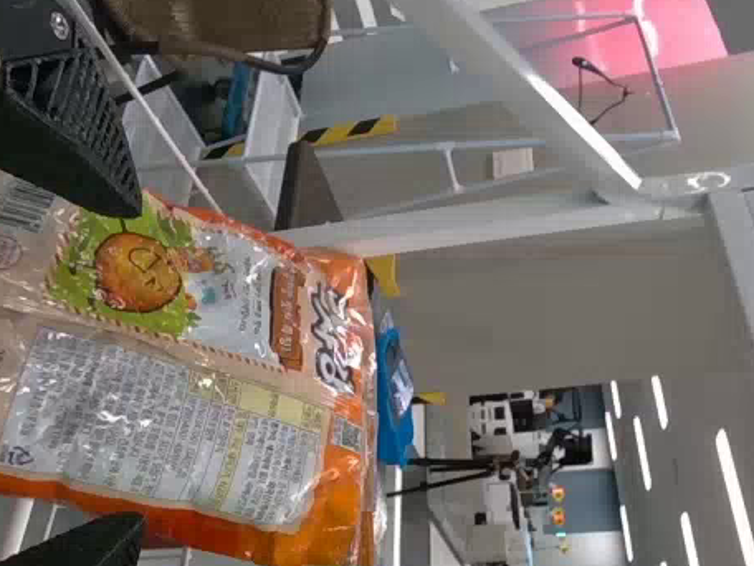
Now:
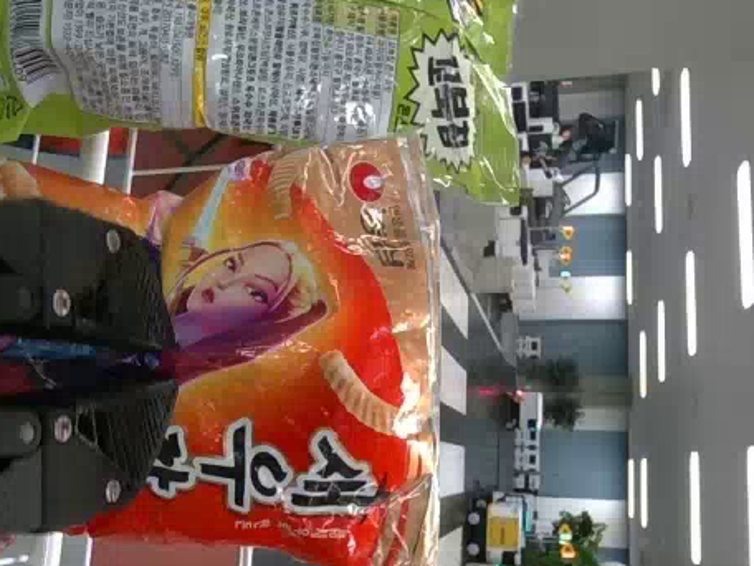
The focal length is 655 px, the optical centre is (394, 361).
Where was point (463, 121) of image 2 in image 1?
out of view
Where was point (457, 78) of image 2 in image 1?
out of view
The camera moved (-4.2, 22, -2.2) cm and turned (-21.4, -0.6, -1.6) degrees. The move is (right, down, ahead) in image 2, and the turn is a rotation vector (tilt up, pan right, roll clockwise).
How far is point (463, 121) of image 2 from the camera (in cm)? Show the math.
Match in image 1: out of view, so can't triangulate
Depth by eye ≈ 28.3 cm
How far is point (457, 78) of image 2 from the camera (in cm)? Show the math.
Match in image 1: out of view, so can't triangulate
Depth by eye ≈ 27.3 cm
